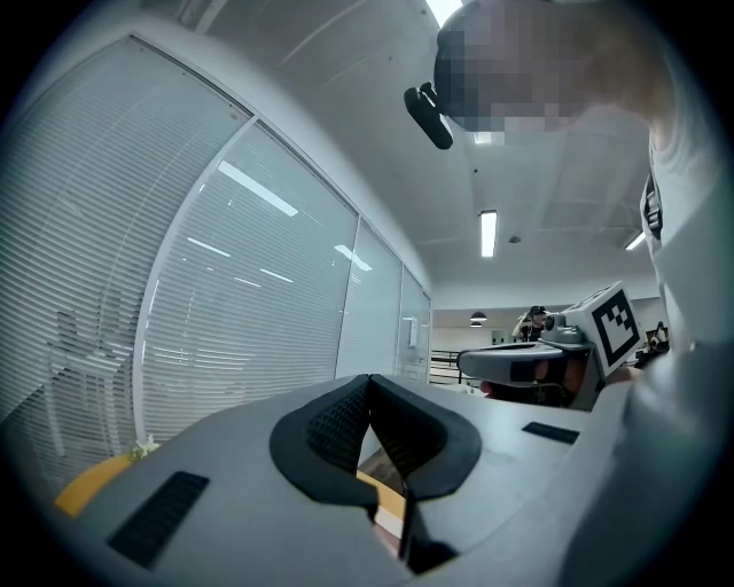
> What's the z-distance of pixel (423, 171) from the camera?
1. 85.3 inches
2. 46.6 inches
1
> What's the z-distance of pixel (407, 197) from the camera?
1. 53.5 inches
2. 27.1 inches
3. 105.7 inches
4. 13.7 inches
3
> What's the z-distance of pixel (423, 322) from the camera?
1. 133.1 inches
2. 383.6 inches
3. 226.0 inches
1
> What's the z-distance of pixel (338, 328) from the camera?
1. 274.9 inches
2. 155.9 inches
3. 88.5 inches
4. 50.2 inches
4
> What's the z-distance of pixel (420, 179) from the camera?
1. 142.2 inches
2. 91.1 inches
2
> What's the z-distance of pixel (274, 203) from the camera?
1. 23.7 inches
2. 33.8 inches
2
